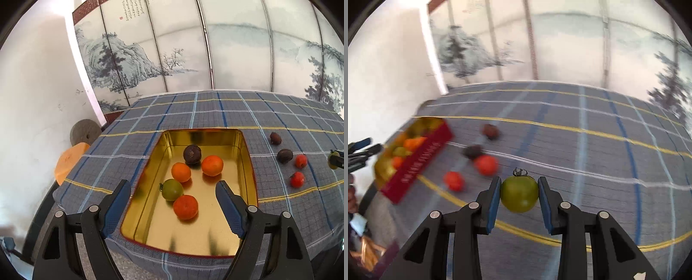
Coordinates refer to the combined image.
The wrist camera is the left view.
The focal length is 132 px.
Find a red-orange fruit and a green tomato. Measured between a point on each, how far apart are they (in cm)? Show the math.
Red-orange fruit: at (184, 207), depth: about 17.2 cm
Green tomato: at (172, 190), depth: about 19.9 cm
Offset in the image plane: about 2.5 cm
Depth offset = 19.9 - 17.2 = 2.7 cm
Straight-line distance = sqrt(offset in the image plane^2 + depth offset^2) = sqrt(2.5^2 + 2.7^2) = 3.7 cm
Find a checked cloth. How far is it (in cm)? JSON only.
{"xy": [133, 137], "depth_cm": 39.7}
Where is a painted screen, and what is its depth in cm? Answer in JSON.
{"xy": [235, 53], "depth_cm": 68.2}
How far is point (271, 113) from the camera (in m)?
0.364
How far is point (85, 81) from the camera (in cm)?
130.2
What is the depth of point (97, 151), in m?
0.382
